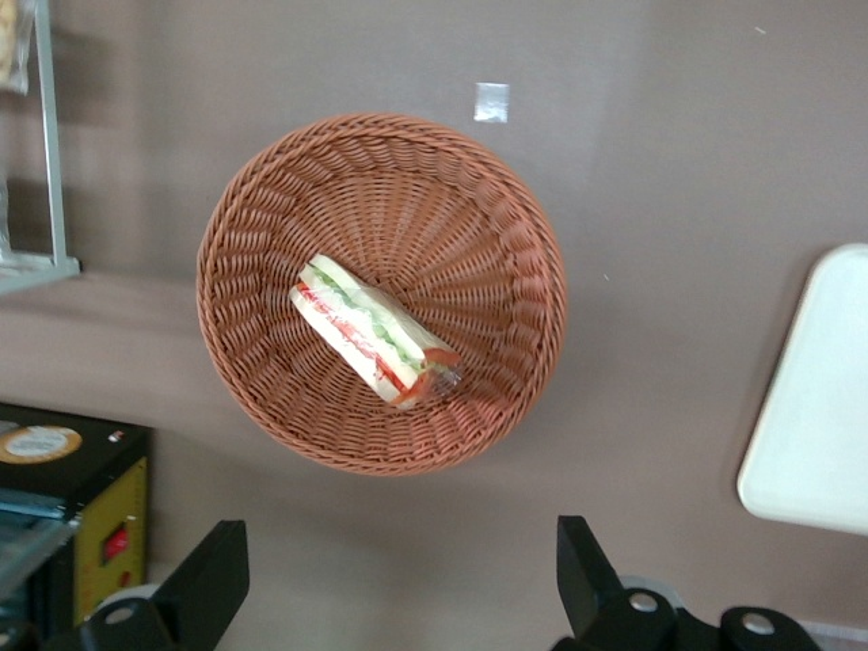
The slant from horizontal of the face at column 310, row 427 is 60°.
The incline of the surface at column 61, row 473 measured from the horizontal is 90°.
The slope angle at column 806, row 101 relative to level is 0°.
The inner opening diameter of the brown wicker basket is 0.27 m.
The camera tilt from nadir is 14°.
